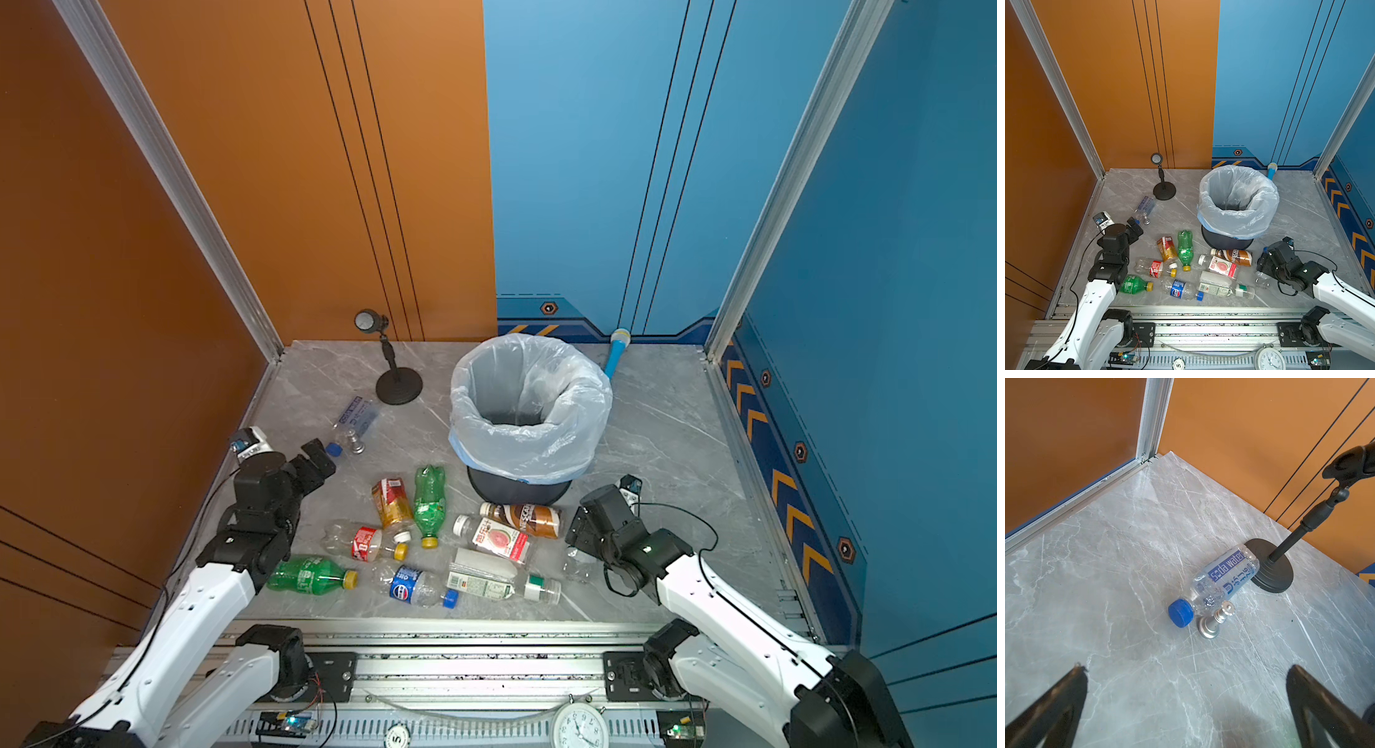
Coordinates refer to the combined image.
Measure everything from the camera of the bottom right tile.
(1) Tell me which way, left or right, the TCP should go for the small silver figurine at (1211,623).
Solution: Compared with the jaws, the small silver figurine at (1211,623) is off to the right.
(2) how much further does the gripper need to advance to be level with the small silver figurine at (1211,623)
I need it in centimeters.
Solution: Counting only the direction the gripper points, the small silver figurine at (1211,623) is ahead of the jaw tips by 15.0 centimeters.
